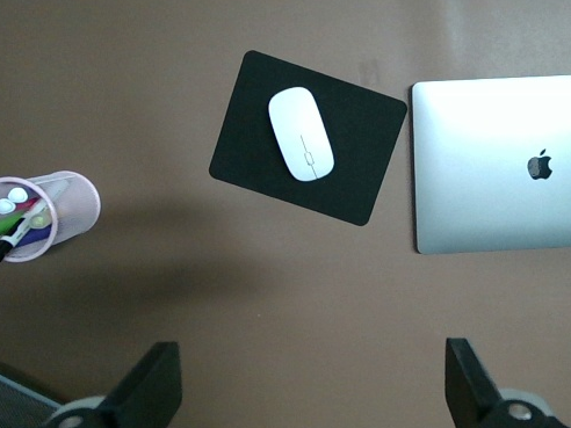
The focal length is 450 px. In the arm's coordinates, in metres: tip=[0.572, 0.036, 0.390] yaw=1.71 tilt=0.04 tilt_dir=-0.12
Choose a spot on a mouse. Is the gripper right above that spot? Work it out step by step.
Mouse: pixel (297, 123)
Spot straight below the gripper: (338, 190)
Offset right in the image ≈ -0.046 m
Offset up in the image ≈ 0.083 m
Image right, in the arm's axes = (cos(yaw), sin(yaw)) = (cos(1.71), sin(1.71)) = (-0.139, 0.990)
Image up, in the arm's axes = (-sin(yaw), cos(yaw)) = (-0.990, -0.139)
Move = offset right × image right + offset up × image up = -0.046 × (-0.139, 0.990) + 0.083 × (-0.990, -0.139) = (-0.076, -0.057) m
New position = tip + move = (0.572, 0.036) + (-0.076, -0.057) = (0.496, -0.021) m
Length of the move = √((-0.076)² + (-0.057)²) = 0.095 m
Lined up (within 0.02 m)? 0.095 ≥ 0.02, so no
